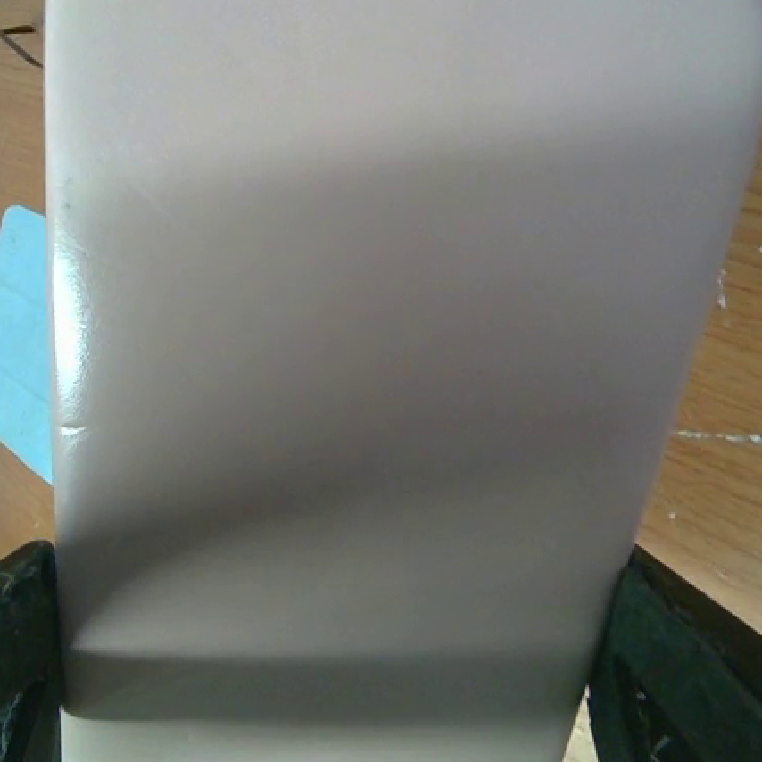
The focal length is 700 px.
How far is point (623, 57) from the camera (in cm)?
6.3
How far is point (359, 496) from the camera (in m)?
0.08
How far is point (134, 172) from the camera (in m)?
0.07
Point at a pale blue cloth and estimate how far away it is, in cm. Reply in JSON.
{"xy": [6, 388], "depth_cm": 43.3}
